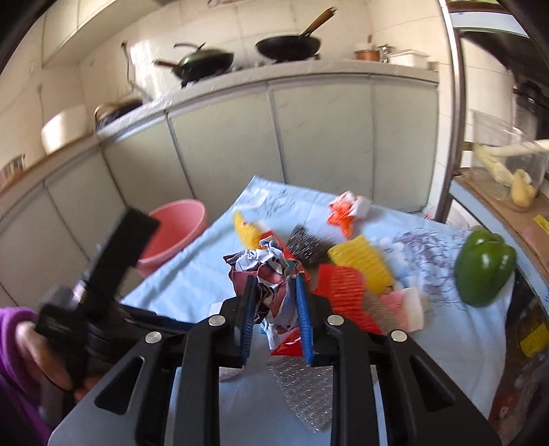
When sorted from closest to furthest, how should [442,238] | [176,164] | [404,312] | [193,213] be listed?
[404,312] < [442,238] < [193,213] < [176,164]

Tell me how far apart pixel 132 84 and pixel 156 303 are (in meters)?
1.47

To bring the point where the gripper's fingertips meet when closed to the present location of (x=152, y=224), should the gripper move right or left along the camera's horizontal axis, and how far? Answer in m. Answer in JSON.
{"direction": "left", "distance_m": 0.085}

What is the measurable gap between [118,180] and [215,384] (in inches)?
41.49

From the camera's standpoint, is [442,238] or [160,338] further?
[442,238]

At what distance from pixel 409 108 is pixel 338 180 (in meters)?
0.47

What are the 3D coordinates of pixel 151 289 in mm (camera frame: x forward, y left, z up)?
(281, 195, -99)

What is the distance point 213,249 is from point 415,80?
38.62 inches

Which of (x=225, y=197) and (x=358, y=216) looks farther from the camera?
(x=225, y=197)

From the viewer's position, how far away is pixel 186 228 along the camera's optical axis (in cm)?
53.3

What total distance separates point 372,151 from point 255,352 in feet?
2.82

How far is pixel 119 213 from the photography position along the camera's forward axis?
2.621 ft

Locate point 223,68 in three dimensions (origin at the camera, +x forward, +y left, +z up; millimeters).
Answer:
(769, 244, 743)

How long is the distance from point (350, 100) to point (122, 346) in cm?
87.7

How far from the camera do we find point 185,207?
1.648 ft

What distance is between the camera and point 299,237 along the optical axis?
273mm

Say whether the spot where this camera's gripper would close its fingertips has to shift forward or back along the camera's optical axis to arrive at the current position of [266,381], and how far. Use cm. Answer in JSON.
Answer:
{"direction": "forward", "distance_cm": 4.0}

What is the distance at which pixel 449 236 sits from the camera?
239 mm

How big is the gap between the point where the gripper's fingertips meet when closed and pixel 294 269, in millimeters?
15

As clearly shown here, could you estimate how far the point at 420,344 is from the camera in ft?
0.52

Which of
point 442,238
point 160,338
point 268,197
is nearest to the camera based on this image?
point 160,338

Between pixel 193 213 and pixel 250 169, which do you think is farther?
pixel 250 169

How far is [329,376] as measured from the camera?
0.501 feet

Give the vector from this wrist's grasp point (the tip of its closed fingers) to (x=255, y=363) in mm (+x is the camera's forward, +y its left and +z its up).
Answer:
(60, 22, -107)

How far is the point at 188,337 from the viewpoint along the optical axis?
64 millimetres

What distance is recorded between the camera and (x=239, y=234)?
0.30 meters

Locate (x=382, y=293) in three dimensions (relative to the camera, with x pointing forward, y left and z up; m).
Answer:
(0.215, -0.124, -0.078)
